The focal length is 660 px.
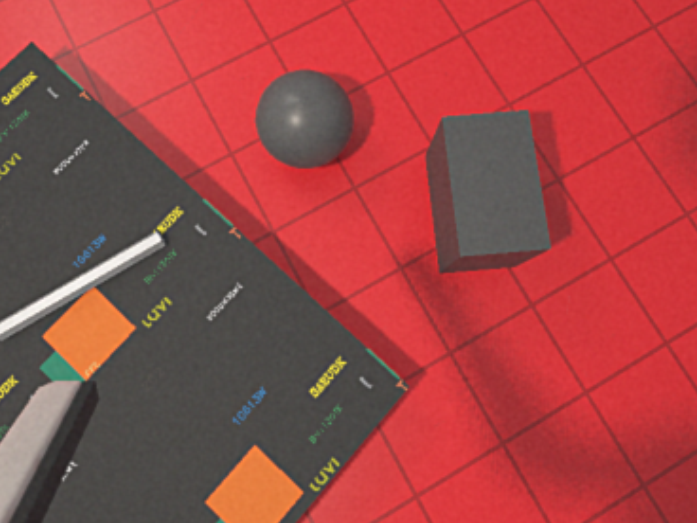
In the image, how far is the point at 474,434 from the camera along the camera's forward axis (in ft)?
0.934

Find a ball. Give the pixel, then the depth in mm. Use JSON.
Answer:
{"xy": [303, 118], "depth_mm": 259}

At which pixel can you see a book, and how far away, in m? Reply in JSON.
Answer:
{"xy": [158, 340], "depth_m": 0.263}

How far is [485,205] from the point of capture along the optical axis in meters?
0.246

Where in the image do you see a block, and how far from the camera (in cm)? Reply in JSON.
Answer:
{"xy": [485, 192], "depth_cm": 24.6}

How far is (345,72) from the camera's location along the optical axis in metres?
0.306

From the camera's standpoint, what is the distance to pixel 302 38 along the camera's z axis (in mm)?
308
